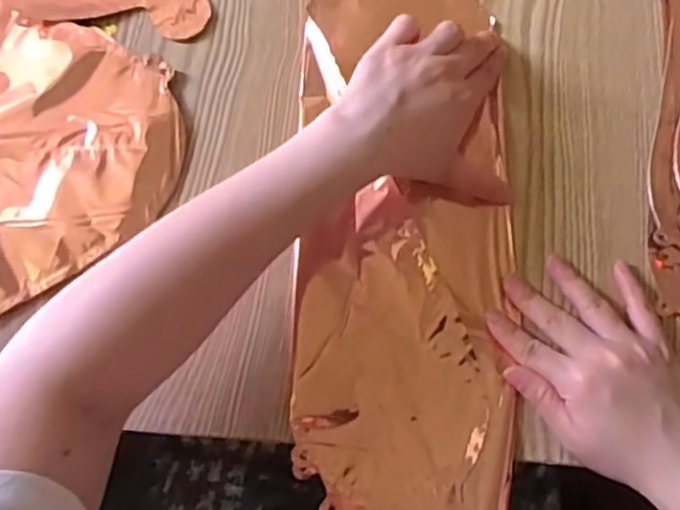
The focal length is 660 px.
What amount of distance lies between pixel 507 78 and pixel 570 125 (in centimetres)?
5.5

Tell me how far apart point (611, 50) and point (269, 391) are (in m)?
0.333

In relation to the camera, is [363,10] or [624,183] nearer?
[624,183]

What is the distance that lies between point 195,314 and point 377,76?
174 millimetres

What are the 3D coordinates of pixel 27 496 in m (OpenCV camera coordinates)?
(-0.125, 0.097, 0.289)

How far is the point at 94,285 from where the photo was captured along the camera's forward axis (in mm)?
336

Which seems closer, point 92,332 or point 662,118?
point 92,332

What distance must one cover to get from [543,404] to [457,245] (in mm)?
112

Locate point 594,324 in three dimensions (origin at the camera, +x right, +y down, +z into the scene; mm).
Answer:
(154, 42, 388)

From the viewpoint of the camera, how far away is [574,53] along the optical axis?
1.493ft

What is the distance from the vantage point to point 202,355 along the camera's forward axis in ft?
1.406

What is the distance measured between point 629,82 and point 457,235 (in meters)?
0.168

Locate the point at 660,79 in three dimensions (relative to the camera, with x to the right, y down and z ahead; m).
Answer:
(0.227, -0.124, 0.441)

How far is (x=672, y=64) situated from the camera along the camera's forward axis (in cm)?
44.2

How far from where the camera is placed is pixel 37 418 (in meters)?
0.322

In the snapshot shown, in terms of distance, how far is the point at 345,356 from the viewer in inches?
16.57

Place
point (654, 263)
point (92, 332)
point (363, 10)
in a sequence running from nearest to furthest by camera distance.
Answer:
point (92, 332)
point (654, 263)
point (363, 10)

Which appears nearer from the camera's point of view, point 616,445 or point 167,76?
point 616,445

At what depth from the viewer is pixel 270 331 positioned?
1.410ft

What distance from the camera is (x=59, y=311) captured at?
33.5 cm

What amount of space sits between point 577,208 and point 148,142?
11.59 inches

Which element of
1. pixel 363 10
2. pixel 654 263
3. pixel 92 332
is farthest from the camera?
pixel 363 10

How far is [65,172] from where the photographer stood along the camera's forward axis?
1.547 feet
